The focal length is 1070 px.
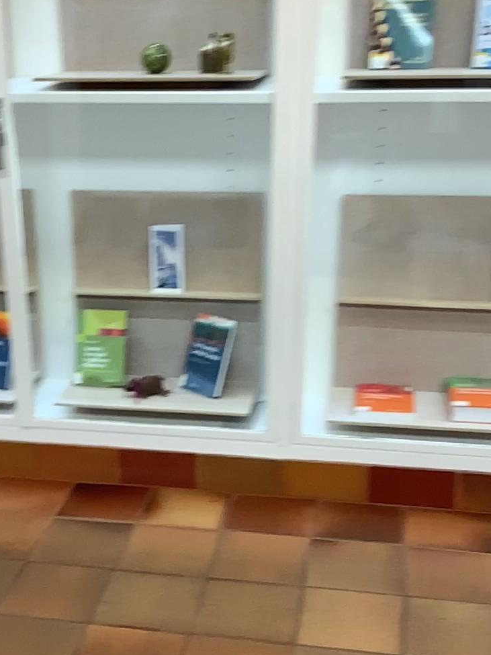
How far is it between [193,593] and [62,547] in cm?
43

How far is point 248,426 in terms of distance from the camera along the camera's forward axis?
324 centimetres

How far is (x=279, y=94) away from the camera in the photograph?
3.17 meters

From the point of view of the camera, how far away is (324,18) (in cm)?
309

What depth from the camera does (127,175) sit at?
3.32 meters

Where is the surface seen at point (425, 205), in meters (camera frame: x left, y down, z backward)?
(-0.53, -0.36, -3.25)

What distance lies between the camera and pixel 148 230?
11.0 ft

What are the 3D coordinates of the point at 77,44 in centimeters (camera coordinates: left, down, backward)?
(49, -82, -315)

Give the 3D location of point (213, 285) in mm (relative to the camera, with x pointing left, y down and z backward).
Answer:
(101, -130, -3389)

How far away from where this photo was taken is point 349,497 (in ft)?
10.3

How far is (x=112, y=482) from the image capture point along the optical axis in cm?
321

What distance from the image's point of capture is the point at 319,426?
129 inches

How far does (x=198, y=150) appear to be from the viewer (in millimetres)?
3290
